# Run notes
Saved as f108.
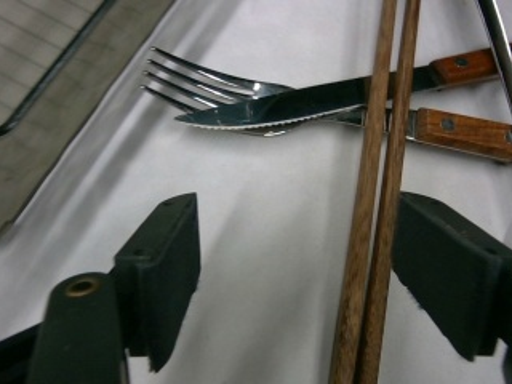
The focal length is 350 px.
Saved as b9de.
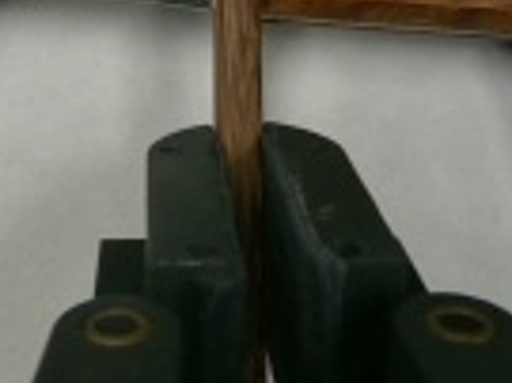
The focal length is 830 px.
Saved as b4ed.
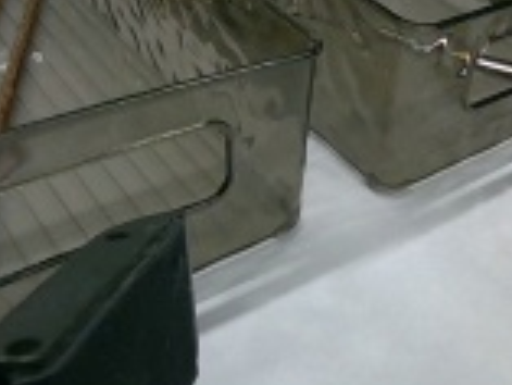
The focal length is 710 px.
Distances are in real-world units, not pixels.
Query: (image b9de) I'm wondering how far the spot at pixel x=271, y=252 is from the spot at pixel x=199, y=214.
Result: The 3D distance between the spot at pixel x=199, y=214 and the spot at pixel x=271, y=252 comes to 1.2 cm.
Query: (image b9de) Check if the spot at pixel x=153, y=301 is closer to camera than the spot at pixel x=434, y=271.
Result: yes
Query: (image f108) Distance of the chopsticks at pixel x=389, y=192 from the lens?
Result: The distance from the camera to the chopsticks at pixel x=389, y=192 is 12.7 cm.
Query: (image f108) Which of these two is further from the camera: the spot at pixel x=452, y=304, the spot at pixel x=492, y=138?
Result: Of the spot at pixel x=452, y=304 and the spot at pixel x=492, y=138, the camera is farther from the spot at pixel x=492, y=138.
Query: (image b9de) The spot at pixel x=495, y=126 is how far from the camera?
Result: The spot at pixel x=495, y=126 is at a depth of 12.5 cm.
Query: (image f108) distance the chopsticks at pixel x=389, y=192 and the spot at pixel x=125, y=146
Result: The distance of the chopsticks at pixel x=389, y=192 from the spot at pixel x=125, y=146 is about 10.3 cm.
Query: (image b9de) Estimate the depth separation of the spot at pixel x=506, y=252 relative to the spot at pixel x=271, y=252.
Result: Relative to the spot at pixel x=271, y=252, the spot at pixel x=506, y=252 is further back by 3.5 cm.
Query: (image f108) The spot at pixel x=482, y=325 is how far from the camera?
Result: The camera sees the spot at pixel x=482, y=325 at a depth of 6.5 cm.
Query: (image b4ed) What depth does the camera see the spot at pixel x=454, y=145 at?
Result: Seen from the camera, the spot at pixel x=454, y=145 lies at a depth of 28.6 cm.
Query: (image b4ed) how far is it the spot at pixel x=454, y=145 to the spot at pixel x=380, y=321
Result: The distance of the spot at pixel x=454, y=145 from the spot at pixel x=380, y=321 is about 9.1 cm.
